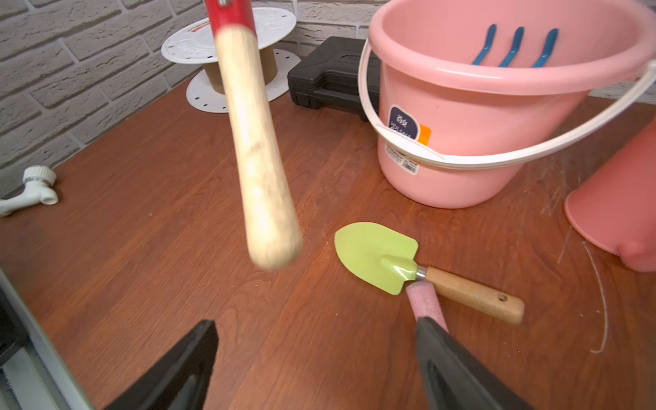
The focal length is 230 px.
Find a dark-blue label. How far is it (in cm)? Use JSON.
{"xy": [404, 124], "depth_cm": 23.2}
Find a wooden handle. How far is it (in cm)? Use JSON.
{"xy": [493, 302], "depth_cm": 20.9}
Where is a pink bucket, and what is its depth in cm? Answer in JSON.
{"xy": [463, 113], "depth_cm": 18.6}
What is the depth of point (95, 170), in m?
0.453
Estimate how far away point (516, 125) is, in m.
0.183
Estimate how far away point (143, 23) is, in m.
0.629
